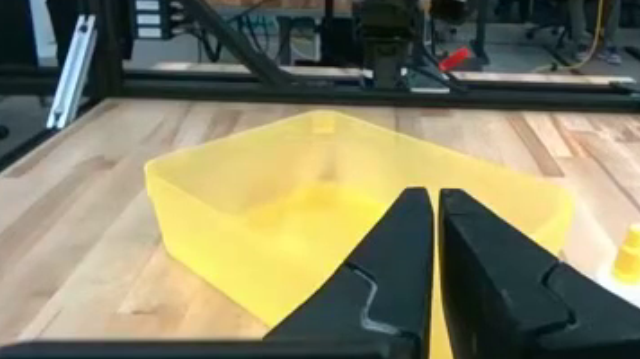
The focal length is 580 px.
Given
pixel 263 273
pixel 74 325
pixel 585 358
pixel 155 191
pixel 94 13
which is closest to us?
pixel 585 358

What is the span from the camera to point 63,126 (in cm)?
69.2

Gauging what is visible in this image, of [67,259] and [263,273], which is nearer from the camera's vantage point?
[263,273]

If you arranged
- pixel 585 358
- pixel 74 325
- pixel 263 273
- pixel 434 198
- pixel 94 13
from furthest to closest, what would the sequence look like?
pixel 94 13
pixel 434 198
pixel 74 325
pixel 263 273
pixel 585 358

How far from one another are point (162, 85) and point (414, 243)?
0.750 metres

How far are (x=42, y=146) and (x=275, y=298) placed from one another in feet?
1.310

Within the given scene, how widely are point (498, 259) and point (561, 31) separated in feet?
16.044

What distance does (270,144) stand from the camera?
19.66 inches

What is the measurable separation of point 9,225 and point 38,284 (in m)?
0.097

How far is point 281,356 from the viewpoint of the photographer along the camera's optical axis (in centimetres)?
3.7

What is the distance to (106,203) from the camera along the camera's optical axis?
52.3 cm

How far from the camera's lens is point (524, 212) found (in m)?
0.410

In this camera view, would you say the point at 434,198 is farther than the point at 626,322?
Yes

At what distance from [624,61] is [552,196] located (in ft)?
14.577

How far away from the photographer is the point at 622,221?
0.477 m

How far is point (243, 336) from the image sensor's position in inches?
14.45

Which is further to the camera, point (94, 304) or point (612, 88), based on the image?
point (612, 88)

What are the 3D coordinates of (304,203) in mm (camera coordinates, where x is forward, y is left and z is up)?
(517, 11, -20)

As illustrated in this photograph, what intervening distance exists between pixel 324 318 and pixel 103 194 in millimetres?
509

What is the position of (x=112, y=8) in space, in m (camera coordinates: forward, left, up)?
(0.738, 0.254, 0.213)

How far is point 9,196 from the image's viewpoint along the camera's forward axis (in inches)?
21.08

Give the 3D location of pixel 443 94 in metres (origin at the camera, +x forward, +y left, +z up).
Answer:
(0.746, -0.161, 0.111)

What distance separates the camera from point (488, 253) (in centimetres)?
8.0
